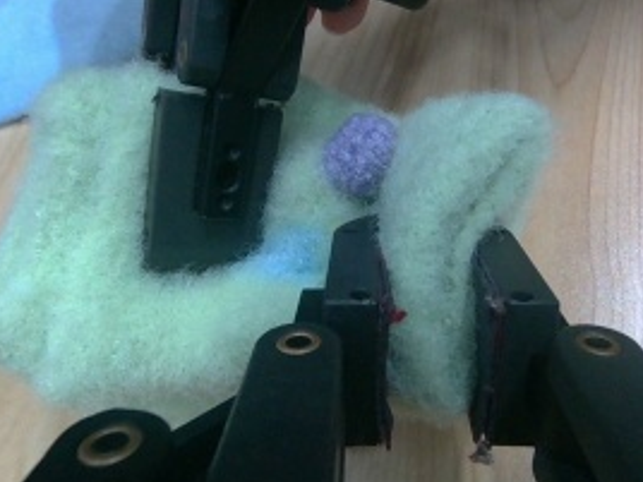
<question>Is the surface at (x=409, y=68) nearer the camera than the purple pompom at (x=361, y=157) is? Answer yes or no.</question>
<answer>No</answer>
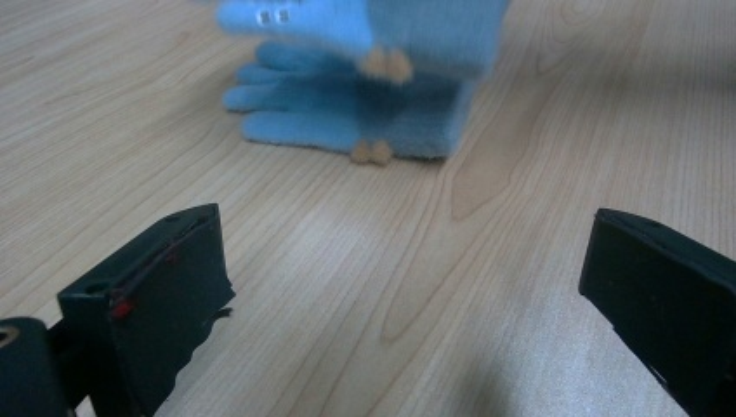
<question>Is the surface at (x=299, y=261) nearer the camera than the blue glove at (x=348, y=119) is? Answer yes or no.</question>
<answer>Yes</answer>
